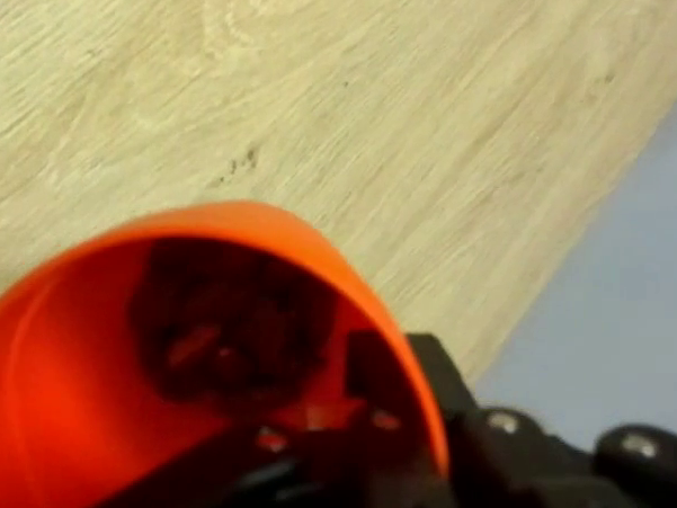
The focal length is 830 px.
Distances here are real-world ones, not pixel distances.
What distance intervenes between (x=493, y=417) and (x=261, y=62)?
24.3 centimetres

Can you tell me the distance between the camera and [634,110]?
66.4 cm

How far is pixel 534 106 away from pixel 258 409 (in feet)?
1.256

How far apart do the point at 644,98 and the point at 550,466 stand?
1.996 feet

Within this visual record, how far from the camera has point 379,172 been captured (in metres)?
0.422

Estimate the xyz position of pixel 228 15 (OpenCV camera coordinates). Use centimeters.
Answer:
(-4.4, -9.2, 32.5)

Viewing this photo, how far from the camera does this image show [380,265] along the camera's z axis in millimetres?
440

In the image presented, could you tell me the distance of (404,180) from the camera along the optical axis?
0.442m

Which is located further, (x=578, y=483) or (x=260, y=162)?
(x=260, y=162)

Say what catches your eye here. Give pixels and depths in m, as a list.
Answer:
- cup (32,422): 0.174 m

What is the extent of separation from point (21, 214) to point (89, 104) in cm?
4.5

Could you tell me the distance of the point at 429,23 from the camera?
43.3cm

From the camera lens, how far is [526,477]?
113mm

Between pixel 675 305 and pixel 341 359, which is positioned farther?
pixel 675 305

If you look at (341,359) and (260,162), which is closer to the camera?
(341,359)

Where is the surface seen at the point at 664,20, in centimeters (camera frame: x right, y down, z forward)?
(23.9, -17.2, 66.9)

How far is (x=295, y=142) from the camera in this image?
1.212 feet

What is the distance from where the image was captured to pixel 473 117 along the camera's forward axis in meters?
0.485
